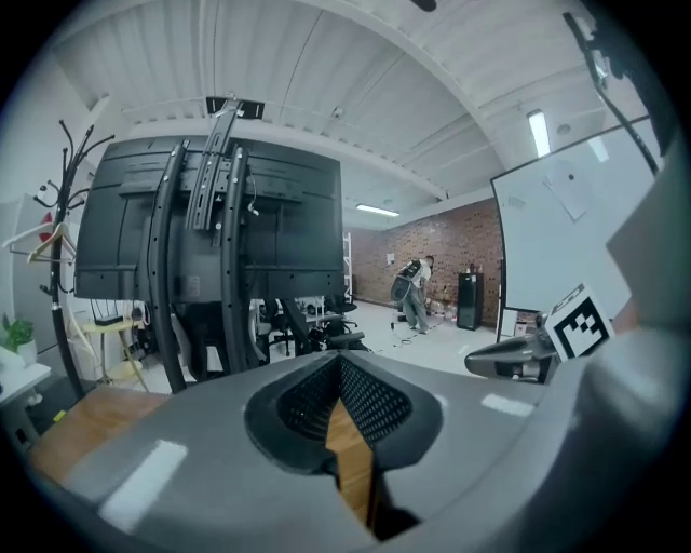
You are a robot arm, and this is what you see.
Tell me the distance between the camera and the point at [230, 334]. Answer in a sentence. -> From the viewpoint of this photo, the point at [230, 334] is 0.37 m away.
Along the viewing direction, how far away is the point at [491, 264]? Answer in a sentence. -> Seen from the camera, the point at [491, 264] lies at a depth of 2.22 m.
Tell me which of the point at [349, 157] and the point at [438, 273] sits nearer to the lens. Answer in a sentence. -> Of the point at [438, 273] and the point at [349, 157], the one nearer the lens is the point at [349, 157].
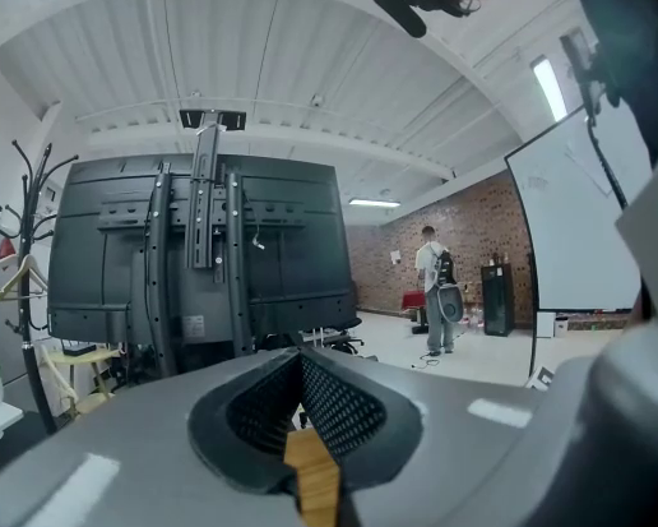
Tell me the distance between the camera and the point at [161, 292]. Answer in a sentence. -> From the viewpoint of this photo, the point at [161, 292] is 0.35 m away.
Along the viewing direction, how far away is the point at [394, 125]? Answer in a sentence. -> Seen from the camera, the point at [394, 125] lies at a depth of 1.91 m.
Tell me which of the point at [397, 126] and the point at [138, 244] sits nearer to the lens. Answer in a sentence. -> Of the point at [138, 244] and the point at [397, 126], the one nearer the lens is the point at [138, 244].
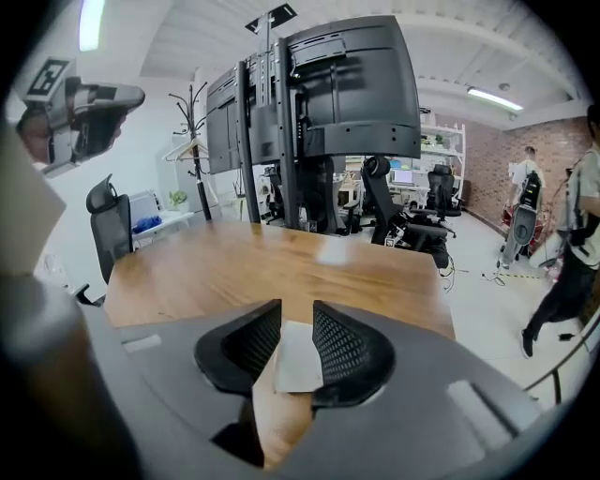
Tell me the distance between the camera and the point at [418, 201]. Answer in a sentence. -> From the viewpoint of this photo, the point at [418, 201] is 2.16 m away.
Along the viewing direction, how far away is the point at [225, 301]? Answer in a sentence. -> Seen from the camera, the point at [225, 301] lies at a depth of 0.21 m.
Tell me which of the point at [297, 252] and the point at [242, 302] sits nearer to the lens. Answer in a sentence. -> Of the point at [242, 302] and the point at [297, 252], the one nearer the lens is the point at [242, 302].
